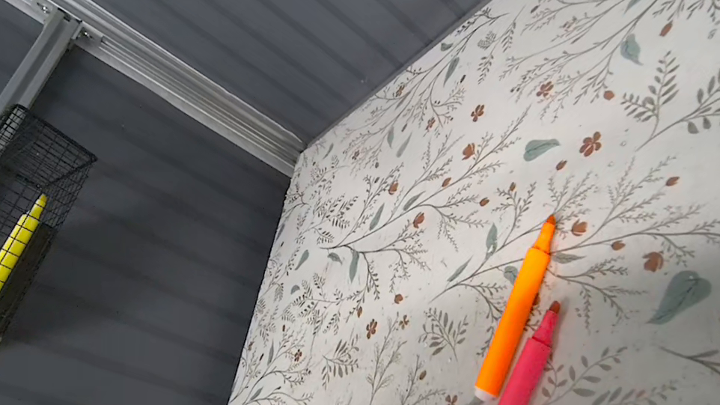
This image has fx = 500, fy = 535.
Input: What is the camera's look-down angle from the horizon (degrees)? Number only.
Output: 26
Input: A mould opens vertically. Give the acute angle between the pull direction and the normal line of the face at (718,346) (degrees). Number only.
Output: 0
